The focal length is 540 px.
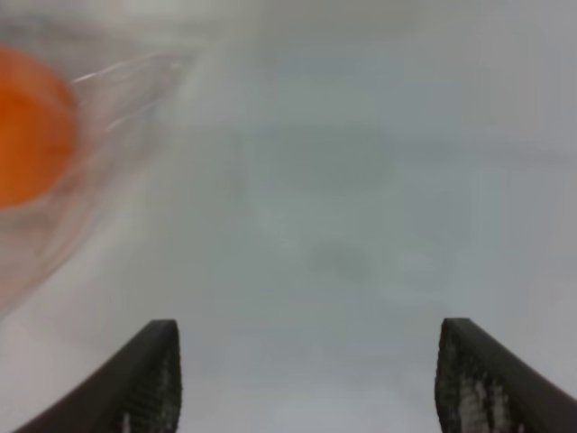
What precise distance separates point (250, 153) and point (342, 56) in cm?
6.4

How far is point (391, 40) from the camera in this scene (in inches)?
10.18

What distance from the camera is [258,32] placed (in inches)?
10.83

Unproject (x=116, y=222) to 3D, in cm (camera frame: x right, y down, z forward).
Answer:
(-8.7, 0.1, 27.8)

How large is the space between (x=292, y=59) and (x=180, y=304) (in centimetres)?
13.2

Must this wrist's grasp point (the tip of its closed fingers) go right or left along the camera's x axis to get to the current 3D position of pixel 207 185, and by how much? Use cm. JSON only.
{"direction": "left", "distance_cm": 4.4}

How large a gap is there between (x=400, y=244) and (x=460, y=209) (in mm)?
30

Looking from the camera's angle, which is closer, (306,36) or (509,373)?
(509,373)

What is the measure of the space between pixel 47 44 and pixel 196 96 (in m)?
0.096

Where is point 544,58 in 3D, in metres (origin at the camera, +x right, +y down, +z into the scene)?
(0.113, -0.071, 0.241)

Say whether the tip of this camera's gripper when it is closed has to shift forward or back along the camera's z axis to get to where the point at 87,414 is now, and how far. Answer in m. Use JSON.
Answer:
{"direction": "back", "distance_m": 0.038}

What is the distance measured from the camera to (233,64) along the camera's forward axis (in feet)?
0.904

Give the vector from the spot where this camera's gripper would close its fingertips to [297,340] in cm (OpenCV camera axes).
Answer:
(0.1, 2.4, 12.7)

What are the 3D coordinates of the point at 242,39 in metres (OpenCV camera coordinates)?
(-0.022, -0.091, 0.277)

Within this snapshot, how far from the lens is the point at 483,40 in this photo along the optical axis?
0.815 ft

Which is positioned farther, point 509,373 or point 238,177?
point 238,177

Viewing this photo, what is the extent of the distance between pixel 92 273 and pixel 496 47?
222 mm

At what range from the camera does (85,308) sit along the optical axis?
27.6cm

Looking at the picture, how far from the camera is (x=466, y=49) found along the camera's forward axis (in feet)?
0.819

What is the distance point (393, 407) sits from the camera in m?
0.234

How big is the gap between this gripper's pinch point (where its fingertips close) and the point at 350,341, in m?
0.127

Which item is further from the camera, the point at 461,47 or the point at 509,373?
the point at 461,47

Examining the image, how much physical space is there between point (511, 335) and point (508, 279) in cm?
2.3

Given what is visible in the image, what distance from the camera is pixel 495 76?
245mm

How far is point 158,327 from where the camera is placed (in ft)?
0.364
